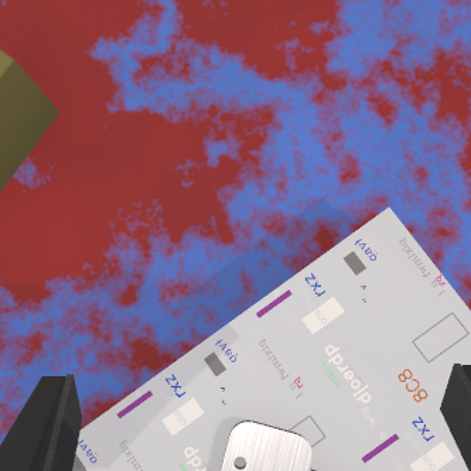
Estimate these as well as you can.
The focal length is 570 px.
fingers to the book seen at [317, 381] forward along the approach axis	3.6 centimetres
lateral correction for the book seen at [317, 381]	right
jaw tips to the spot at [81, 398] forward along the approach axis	4.9 centimetres
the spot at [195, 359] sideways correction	left by 1.5 centimetres
